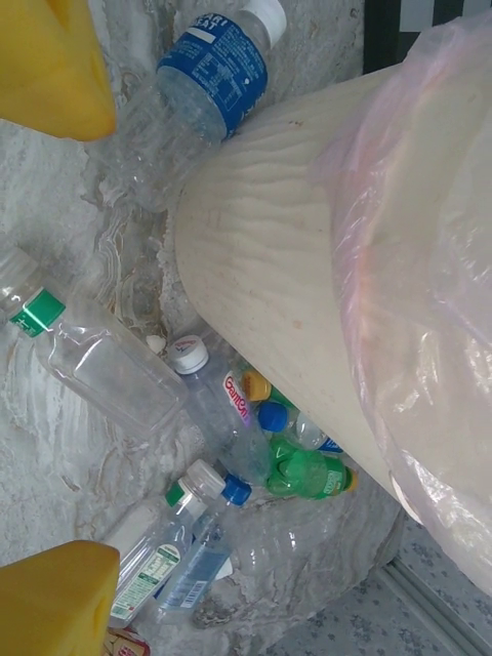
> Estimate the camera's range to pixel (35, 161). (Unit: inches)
10.5 inches
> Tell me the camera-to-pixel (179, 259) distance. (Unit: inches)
13.0 inches
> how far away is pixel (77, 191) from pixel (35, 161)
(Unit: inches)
1.2 inches
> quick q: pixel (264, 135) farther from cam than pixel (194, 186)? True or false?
false
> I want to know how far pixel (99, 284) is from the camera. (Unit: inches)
12.4 inches
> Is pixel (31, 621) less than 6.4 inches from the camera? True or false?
true
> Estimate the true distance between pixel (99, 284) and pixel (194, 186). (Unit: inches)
4.2 inches
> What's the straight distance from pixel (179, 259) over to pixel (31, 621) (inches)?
11.2 inches
